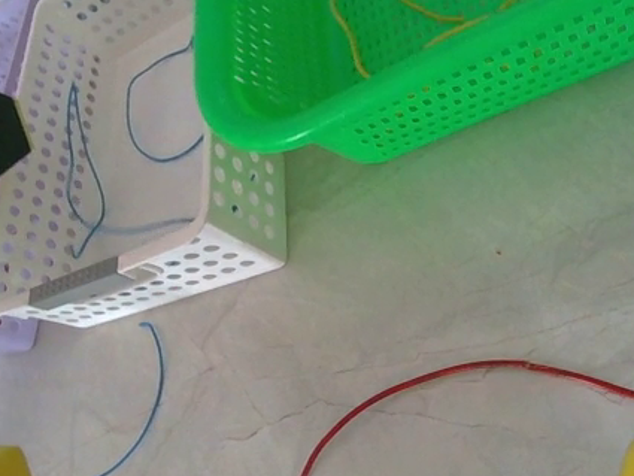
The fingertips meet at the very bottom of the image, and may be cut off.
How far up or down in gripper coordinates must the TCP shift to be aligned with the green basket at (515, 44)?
The gripper's vertical error to the green basket at (515, 44), expressed in its own frame, is 4.6 cm up.

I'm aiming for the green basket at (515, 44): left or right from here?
Measured against the claw, the green basket at (515, 44) lies right.

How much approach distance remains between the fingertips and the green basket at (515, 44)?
In the gripper's forward direction, the gap from the tips to the green basket at (515, 44) measures 16.1 cm.

